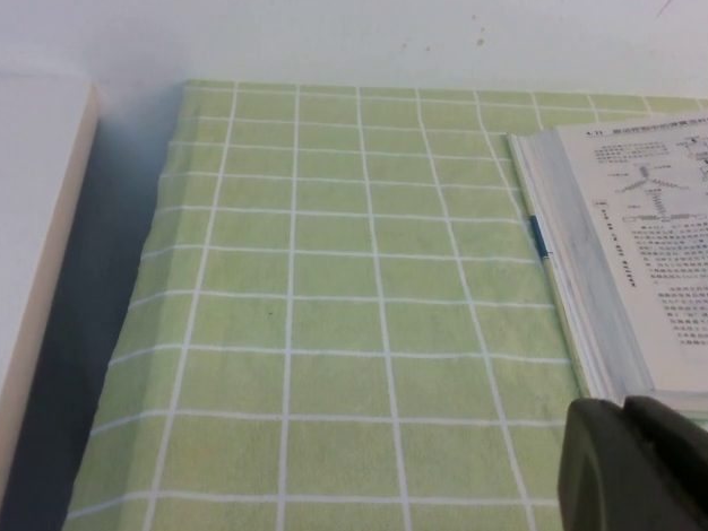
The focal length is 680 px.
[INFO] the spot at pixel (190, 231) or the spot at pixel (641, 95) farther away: spot at pixel (641, 95)
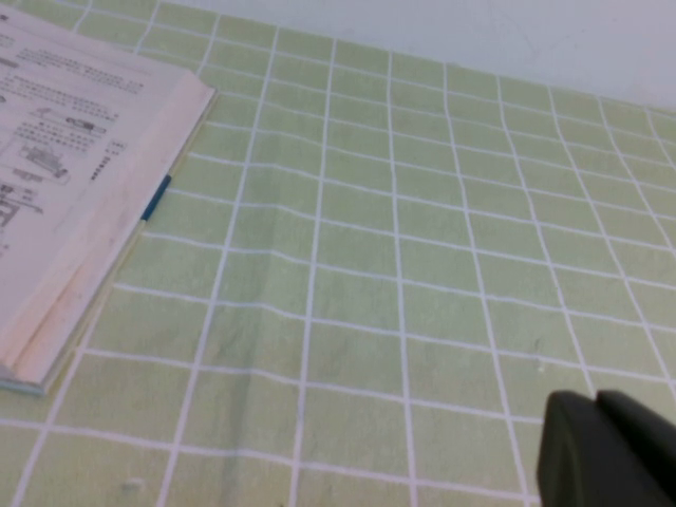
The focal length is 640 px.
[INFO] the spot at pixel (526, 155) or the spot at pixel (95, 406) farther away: spot at pixel (526, 155)
